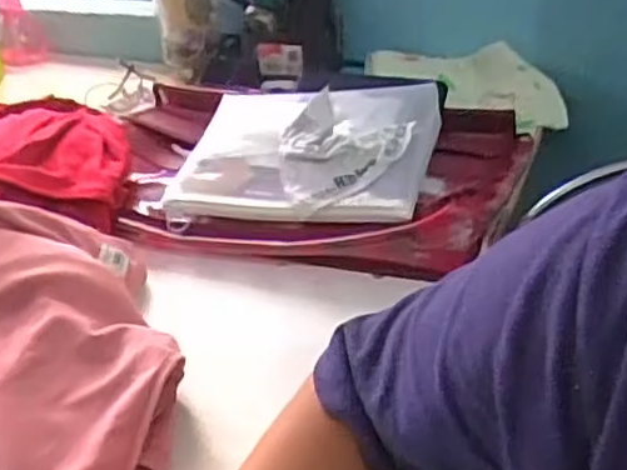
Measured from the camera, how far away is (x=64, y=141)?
0.703m

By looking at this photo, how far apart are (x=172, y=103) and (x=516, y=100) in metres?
0.383

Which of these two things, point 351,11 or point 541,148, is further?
point 351,11

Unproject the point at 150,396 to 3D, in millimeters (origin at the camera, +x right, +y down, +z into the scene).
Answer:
(-100, 100, 475)

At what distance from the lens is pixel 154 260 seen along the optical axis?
2.146 ft

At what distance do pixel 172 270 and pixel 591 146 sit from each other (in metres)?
0.460

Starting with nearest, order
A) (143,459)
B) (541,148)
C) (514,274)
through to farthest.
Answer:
(514,274), (143,459), (541,148)

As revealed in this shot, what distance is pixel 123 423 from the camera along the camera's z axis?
0.459 metres

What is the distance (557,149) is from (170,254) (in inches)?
17.08

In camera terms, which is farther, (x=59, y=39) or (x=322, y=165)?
(x=59, y=39)

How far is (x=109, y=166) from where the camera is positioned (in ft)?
2.289

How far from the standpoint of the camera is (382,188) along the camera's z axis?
2.060 feet

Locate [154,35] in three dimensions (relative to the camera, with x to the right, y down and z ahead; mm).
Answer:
(-208, -260, 1018)

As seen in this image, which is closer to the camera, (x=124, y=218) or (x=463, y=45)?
(x=124, y=218)

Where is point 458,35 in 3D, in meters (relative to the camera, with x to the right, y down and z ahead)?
(0.260, -0.357, 1.418)

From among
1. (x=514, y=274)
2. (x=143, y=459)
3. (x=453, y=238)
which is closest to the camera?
(x=514, y=274)

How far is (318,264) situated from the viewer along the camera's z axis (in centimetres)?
63.2

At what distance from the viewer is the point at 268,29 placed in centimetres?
91.0

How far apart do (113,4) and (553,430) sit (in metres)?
0.956

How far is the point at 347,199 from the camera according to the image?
2.065 ft

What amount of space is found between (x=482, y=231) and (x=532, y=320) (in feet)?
1.237

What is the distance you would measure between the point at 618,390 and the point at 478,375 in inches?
2.81

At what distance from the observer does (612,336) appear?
0.248 metres
